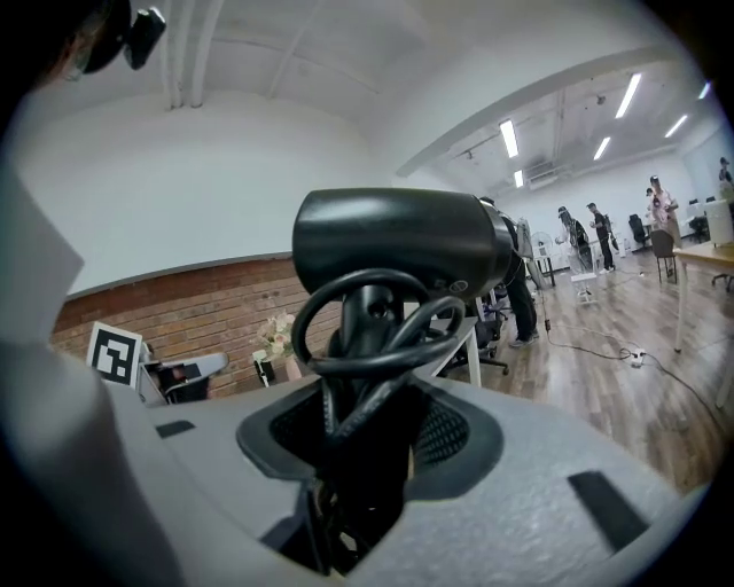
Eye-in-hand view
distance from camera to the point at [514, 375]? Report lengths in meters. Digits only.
1.18
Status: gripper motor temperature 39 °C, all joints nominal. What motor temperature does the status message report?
39 °C
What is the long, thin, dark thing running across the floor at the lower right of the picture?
A power cable
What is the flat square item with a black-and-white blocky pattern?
A fiducial marker
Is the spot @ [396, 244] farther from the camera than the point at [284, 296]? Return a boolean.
false
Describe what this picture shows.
A fisheye view of a bright room with a wooden floor, where a black cylindrical device with a coiled cable sits on a grey mount in front and several people stand in the background.
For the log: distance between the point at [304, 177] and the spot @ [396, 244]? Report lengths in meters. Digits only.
1.41
